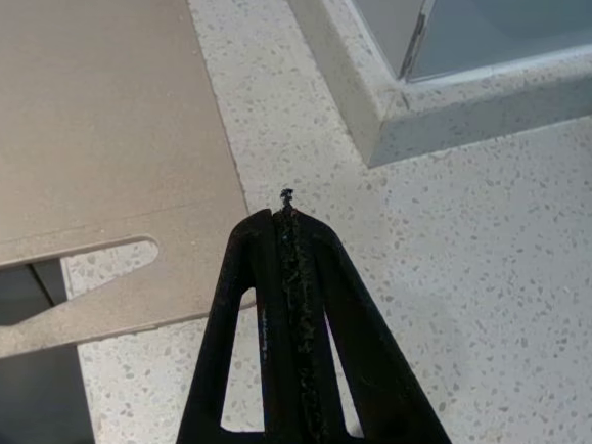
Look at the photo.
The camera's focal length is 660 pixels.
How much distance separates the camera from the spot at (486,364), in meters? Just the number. 0.300
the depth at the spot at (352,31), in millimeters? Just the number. 352
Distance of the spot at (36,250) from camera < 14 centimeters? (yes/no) No.
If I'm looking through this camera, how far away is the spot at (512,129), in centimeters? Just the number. 37.1
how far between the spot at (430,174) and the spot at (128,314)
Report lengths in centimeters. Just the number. 17.2
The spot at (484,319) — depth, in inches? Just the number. 12.3
